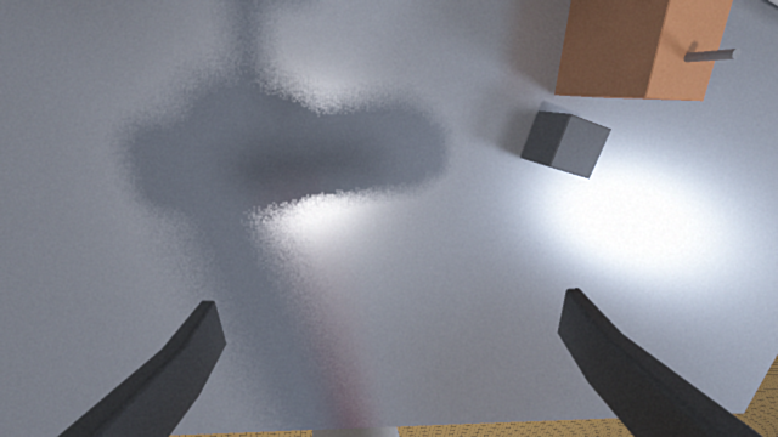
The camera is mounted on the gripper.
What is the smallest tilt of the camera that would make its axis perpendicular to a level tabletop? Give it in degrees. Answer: 23 degrees
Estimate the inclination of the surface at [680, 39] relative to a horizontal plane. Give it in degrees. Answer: 0 degrees
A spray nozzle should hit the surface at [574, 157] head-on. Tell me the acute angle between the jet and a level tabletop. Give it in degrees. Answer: 90 degrees
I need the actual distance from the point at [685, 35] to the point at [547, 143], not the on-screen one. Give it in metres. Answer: 0.075 m
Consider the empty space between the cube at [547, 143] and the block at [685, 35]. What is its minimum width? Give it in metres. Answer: 0.012 m
